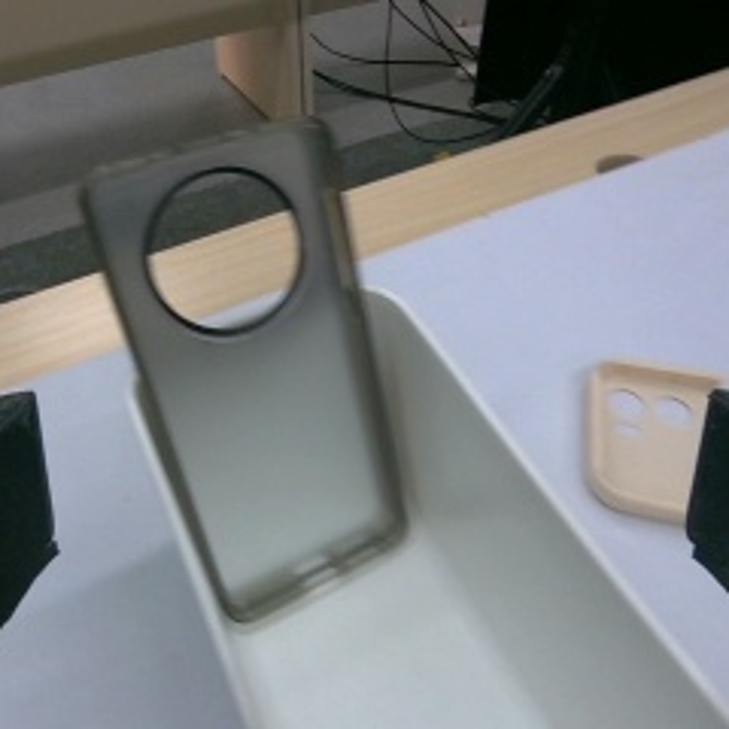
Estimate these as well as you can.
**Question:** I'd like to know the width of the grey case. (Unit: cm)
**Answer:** Roughly 8.0 centimetres

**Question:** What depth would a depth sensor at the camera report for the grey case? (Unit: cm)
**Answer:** Roughly 22.0 centimetres

